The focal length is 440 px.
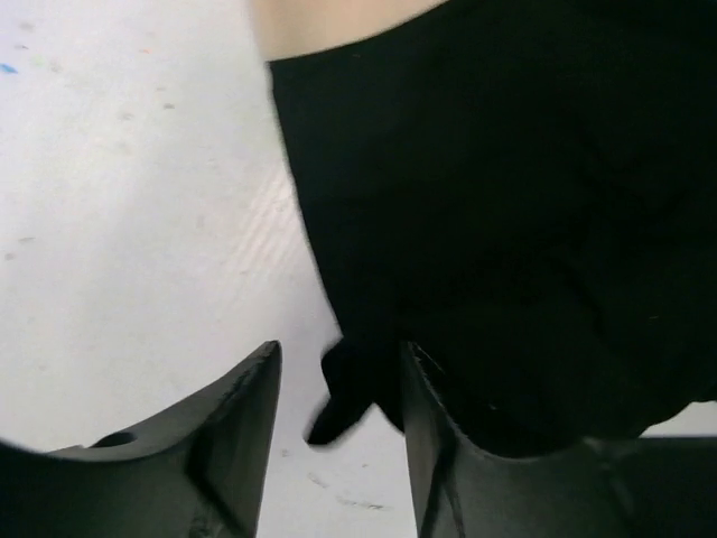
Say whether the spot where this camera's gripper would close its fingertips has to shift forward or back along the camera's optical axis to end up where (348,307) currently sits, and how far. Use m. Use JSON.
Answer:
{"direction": "forward", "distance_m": 0.027}

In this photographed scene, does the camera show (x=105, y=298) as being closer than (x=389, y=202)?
No

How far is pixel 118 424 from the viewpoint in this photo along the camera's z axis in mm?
218

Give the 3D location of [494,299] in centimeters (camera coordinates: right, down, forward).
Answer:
(4.7, 1.0, 15.8)

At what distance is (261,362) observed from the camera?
0.116 m

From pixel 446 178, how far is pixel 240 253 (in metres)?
0.093

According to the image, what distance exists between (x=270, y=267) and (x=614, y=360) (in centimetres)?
13.8

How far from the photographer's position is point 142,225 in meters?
0.187

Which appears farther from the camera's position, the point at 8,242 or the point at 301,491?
the point at 301,491

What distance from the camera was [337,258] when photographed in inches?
6.78

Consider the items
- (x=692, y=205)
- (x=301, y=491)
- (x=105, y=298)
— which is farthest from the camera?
(x=301, y=491)

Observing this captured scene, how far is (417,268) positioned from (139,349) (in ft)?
0.453

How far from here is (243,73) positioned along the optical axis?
16.7 cm

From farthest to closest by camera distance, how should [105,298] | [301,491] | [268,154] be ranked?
[301,491]
[105,298]
[268,154]

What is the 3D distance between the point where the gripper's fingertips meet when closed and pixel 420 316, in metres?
0.034

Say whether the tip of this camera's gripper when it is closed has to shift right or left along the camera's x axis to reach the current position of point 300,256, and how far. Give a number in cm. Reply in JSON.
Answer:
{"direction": "left", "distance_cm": 2.0}

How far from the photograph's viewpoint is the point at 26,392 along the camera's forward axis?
0.707 ft

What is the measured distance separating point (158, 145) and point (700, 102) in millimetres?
196

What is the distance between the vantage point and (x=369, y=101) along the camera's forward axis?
0.156 meters

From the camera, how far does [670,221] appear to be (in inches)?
5.81

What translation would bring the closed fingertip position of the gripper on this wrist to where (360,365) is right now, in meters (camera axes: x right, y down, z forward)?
(0.006, 0.013, 0.029)

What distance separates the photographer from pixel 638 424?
15.5 cm

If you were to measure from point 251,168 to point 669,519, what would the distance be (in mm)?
173

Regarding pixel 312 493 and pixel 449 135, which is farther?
pixel 312 493

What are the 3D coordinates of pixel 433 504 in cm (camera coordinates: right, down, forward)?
(1.3, 4.6, 8.5)

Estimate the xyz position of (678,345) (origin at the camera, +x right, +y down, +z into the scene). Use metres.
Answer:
(0.108, 0.025, 0.149)

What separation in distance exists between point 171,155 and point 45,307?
0.098 metres
